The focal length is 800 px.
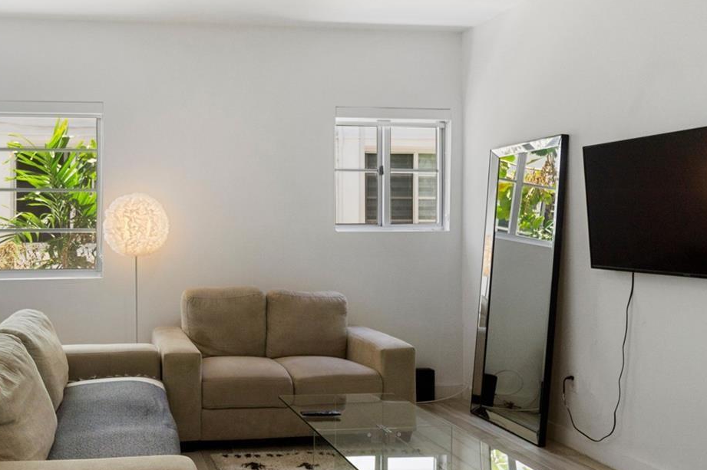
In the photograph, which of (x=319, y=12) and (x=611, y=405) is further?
(x=319, y=12)

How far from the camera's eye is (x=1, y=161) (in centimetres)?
569

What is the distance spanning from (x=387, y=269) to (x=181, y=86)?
6.82 feet

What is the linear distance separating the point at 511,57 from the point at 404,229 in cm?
151

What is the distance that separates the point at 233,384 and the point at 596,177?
2360 mm

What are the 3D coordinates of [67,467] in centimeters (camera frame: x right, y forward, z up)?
(-82, 224, -67)

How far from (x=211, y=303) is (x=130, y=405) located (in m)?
1.67

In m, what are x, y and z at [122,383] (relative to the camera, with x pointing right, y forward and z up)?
(-1.24, 4.20, -0.80)

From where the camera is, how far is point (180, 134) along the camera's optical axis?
5.79 metres

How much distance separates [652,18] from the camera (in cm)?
423

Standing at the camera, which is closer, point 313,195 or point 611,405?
point 611,405

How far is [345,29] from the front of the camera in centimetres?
612

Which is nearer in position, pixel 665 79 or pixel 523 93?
pixel 665 79

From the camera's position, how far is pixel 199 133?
583 cm

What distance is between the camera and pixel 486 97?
6.00 meters

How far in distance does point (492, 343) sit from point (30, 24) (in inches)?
155

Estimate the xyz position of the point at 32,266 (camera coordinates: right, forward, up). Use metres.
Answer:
(-2.37, 5.75, -0.23)

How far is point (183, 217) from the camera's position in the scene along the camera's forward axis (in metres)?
5.78

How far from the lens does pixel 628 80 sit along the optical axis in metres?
4.41

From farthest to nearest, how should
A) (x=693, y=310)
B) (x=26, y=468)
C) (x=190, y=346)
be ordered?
(x=190, y=346)
(x=693, y=310)
(x=26, y=468)

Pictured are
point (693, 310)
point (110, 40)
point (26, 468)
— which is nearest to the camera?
point (26, 468)

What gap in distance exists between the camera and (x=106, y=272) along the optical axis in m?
5.64

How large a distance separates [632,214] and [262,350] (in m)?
2.55
